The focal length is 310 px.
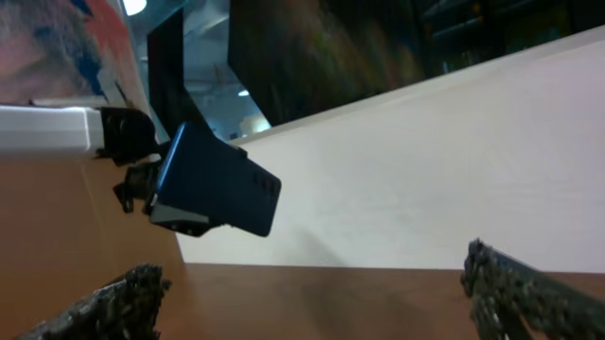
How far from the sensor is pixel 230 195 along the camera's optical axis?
32.9 cm

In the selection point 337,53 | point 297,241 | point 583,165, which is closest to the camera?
point 583,165

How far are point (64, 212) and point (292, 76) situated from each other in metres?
0.818

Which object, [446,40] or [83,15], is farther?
[83,15]

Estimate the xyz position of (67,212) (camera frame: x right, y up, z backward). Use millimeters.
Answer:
(-661, -126, -865)

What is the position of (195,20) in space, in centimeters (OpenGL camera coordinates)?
(-42.8, 61.0, -125.0)

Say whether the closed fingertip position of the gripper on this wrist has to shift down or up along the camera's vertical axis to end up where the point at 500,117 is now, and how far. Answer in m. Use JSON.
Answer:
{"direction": "up", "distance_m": 0.122}

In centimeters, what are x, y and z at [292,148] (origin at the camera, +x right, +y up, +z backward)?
(-1.7, 5.0, -75.8)

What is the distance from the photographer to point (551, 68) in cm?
47.1

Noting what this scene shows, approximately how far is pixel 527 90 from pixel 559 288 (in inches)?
21.65

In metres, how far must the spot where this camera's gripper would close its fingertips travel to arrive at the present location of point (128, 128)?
0.368

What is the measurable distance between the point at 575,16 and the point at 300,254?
0.855 metres

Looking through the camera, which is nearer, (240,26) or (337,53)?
(337,53)

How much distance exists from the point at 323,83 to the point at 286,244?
54.5 centimetres

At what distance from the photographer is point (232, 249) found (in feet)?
3.170

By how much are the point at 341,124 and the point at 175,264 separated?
2.651ft

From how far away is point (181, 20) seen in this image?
50.60 inches

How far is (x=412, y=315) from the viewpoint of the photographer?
0.506 metres

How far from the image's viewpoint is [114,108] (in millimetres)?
383

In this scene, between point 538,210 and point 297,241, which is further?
point 297,241

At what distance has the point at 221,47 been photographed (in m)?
1.217

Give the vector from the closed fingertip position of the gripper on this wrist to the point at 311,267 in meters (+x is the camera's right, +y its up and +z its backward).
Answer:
(0.031, -0.223, -0.703)

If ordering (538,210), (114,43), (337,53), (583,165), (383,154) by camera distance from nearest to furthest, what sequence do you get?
1. (583,165)
2. (538,210)
3. (383,154)
4. (337,53)
5. (114,43)

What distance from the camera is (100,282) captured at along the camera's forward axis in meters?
0.897

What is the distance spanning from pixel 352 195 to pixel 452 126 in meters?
0.255

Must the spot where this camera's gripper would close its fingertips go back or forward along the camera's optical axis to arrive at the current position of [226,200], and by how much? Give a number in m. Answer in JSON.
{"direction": "forward", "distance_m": 0.231}

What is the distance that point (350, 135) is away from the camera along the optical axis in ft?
2.196
